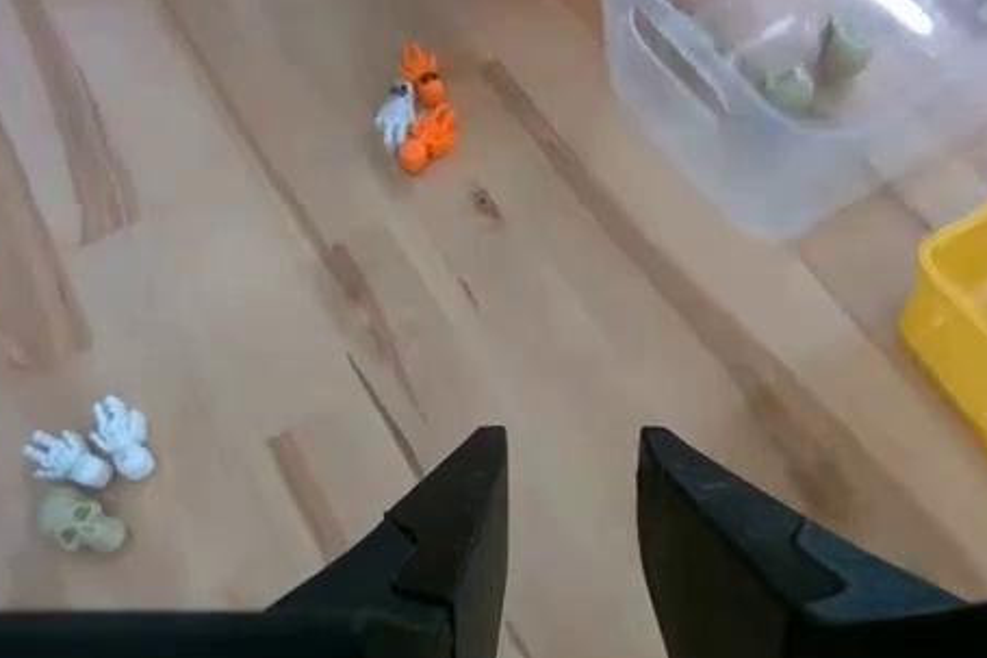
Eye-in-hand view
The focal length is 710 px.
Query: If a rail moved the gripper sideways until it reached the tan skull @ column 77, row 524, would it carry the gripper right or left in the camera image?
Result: left
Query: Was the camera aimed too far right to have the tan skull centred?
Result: yes
